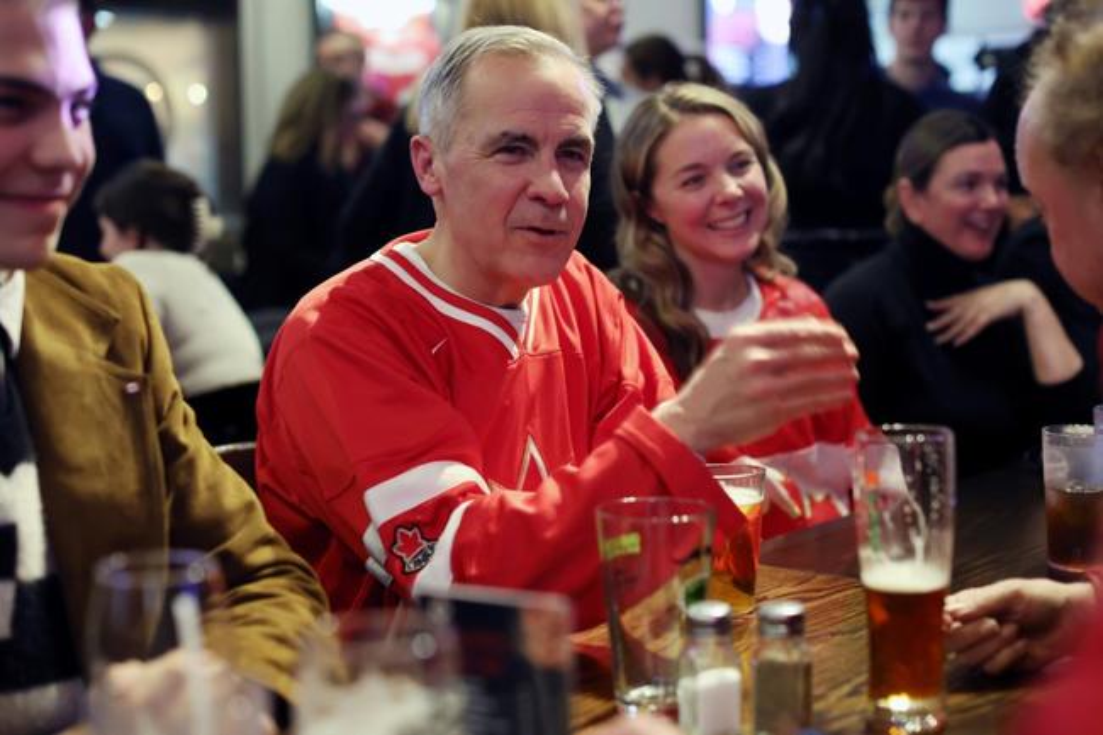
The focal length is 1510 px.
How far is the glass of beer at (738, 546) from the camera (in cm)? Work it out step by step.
Edge pixels: (735, 463), (739, 614)
Actual size ≈ 17.1 cm
Size in the image = √((739 - 735)² + (614 - 463)²) = 151 px
Distance = focal length × actual size / size in the image = 1510 × 17.1 / 151 = 171.0 cm
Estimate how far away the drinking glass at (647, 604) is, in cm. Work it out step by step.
Edge pixels: (654, 497), (654, 712)
Actual size ≈ 18.9 cm
Size in the image = 712 - 497 = 215 px
Distance = focal length × actual size / size in the image = 1510 × 18.9 / 215 = 132.7 cm
